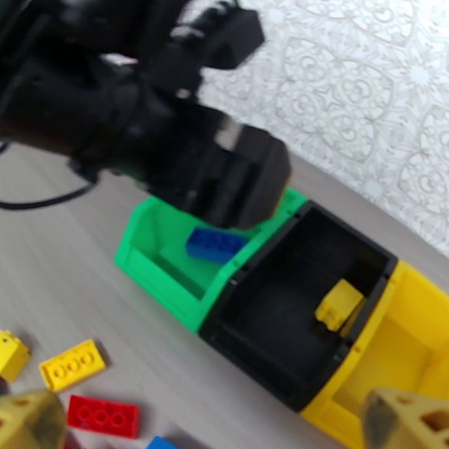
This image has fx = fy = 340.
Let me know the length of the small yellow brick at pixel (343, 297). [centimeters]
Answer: Approx. 4.9 cm.
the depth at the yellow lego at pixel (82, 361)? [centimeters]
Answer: Approx. 30.3 cm.
